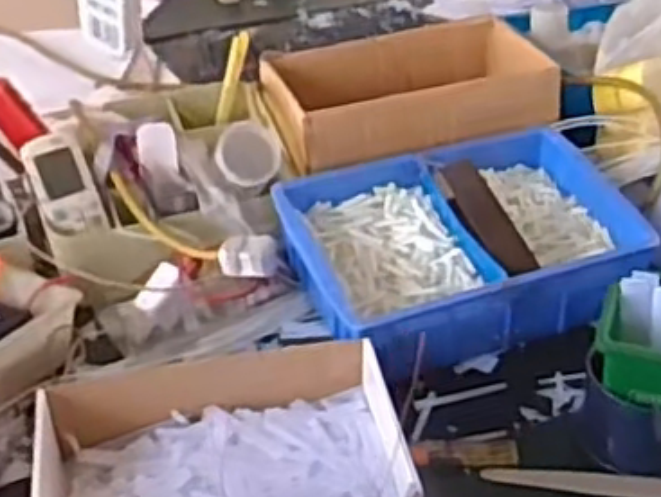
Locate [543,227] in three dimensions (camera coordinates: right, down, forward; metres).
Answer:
(0.194, -0.019, 0.941)

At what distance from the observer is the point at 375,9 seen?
1524mm

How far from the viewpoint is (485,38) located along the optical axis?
3.734 ft

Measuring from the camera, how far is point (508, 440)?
78.6 cm

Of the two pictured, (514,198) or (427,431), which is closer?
(427,431)

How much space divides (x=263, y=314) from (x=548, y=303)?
249 mm

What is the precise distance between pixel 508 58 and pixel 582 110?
9.8 cm

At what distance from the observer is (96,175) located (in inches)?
37.48

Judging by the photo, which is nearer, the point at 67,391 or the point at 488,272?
the point at 67,391

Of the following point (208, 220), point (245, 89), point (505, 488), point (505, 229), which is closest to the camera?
point (505, 488)

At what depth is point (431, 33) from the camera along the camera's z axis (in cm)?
111.6

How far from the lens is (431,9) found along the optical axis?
1.509 meters

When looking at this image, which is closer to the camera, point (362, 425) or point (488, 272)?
point (362, 425)

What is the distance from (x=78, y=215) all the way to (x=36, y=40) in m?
0.504

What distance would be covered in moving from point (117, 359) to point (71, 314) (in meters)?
0.056

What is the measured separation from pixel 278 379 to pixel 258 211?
0.211 m

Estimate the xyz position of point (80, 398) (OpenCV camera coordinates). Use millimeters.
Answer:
(-181, 110, 781)

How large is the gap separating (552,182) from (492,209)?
5.63 inches

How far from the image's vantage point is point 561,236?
3.055 feet

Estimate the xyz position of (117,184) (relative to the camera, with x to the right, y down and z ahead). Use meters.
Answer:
(-0.186, -0.055, 0.954)

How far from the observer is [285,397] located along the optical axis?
78.9 centimetres

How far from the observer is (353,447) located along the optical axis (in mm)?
754

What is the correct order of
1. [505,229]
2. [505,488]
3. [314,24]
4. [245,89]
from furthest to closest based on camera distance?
[314,24]
[245,89]
[505,229]
[505,488]
